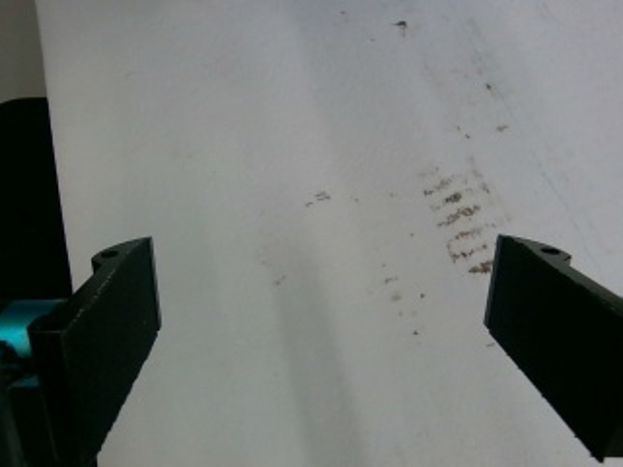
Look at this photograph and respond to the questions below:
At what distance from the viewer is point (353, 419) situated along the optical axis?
228mm

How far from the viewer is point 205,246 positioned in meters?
0.255

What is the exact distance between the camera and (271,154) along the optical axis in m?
0.274

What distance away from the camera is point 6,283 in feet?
1.138

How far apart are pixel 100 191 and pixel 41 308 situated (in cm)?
21.7

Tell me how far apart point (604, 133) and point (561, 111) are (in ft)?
0.093

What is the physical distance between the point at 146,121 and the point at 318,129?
0.117 metres

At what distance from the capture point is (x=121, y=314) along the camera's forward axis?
0.082m

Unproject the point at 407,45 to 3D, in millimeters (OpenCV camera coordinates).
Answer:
(67, -131, 301)

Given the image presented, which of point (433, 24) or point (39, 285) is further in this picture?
point (39, 285)

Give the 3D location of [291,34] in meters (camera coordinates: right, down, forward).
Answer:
(-0.015, -0.144, 0.303)

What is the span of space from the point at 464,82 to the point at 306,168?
4.85 inches

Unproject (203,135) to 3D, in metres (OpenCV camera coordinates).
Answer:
(-0.072, -0.066, 0.277)

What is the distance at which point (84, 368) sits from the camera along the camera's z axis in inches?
2.63

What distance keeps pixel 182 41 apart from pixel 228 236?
0.154 m

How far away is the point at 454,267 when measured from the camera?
0.832ft

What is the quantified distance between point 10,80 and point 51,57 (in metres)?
1.076

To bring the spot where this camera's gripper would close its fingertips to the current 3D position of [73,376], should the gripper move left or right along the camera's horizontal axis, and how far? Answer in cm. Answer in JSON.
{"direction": "left", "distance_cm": 3.7}

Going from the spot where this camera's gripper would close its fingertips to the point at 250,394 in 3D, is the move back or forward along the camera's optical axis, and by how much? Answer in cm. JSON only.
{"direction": "forward", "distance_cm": 11.8}

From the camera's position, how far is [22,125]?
1.284 ft

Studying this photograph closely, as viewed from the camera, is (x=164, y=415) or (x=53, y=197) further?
(x=53, y=197)

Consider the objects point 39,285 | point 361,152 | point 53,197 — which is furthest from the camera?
point 53,197

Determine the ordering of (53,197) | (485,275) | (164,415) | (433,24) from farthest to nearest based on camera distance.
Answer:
1. (53,197)
2. (433,24)
3. (485,275)
4. (164,415)

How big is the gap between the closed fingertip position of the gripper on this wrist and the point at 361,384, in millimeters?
145

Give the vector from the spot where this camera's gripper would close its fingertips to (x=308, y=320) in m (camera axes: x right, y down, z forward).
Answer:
(-0.002, 0.043, 0.130)

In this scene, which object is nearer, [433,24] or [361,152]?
[361,152]

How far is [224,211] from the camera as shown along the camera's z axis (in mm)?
262
